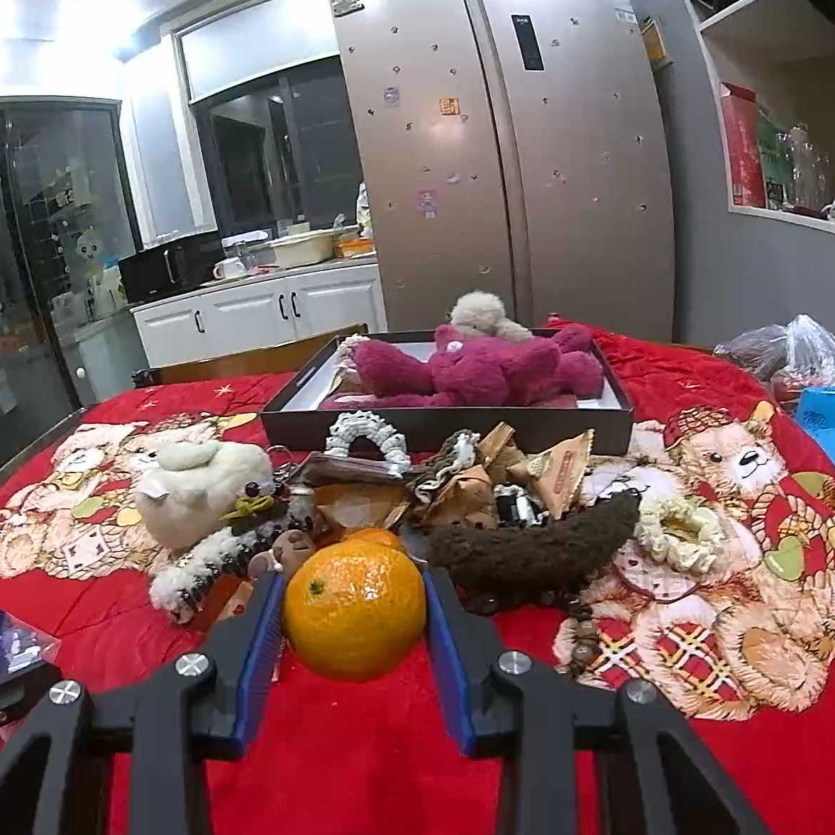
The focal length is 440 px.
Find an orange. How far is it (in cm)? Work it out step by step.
Location: (355, 599)
Edge pixels: (283, 610), (425, 610)
Size in pixels = 425 - 283 = 142 px
Physical size ~ 3.4 cm
Distance from the camera = focal length * physical size / size in pixels = 440 * 3.4 / 142 = 10.5 cm
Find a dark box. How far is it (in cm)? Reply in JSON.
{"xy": [292, 423], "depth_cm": 36.8}
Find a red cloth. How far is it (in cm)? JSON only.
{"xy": [351, 807], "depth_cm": 13.4}
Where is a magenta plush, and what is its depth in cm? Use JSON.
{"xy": [469, 372], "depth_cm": 32.7}
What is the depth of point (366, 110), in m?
0.90
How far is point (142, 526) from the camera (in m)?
0.32
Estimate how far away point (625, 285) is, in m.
0.96
